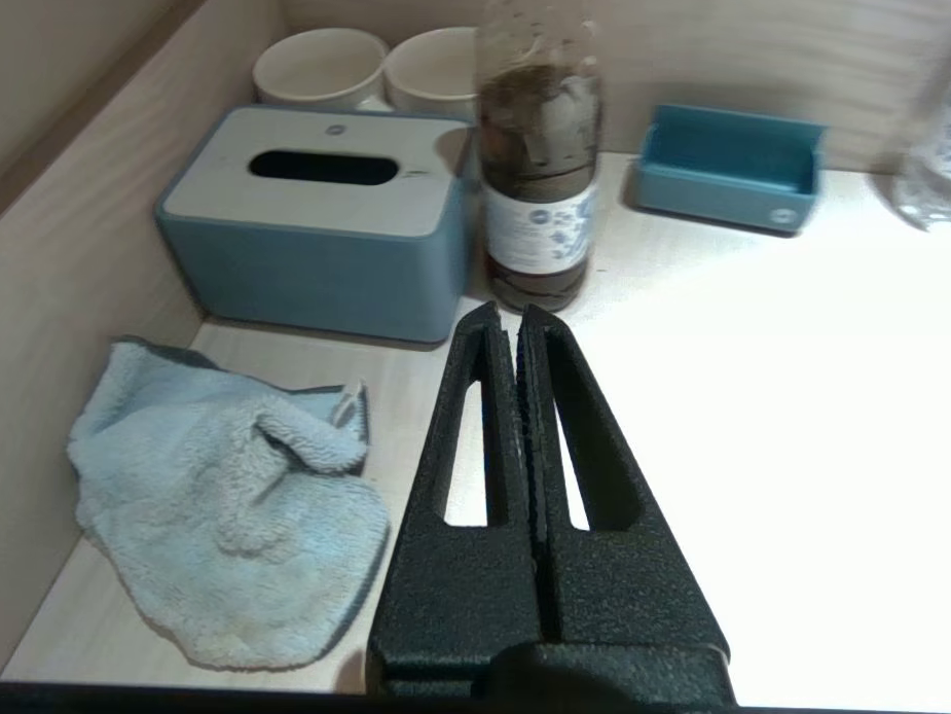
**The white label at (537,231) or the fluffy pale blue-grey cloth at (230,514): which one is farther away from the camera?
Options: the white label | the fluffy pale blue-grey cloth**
the white label

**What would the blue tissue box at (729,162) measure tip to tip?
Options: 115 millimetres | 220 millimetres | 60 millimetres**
115 millimetres

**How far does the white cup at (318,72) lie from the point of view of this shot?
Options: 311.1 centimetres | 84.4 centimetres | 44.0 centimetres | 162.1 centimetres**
44.0 centimetres

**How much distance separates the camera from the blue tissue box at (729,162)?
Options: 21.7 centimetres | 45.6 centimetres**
45.6 centimetres

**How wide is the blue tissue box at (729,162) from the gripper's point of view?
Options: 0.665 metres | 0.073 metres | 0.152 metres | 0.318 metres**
0.073 metres

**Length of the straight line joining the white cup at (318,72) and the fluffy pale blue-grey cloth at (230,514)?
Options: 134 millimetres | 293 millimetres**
293 millimetres

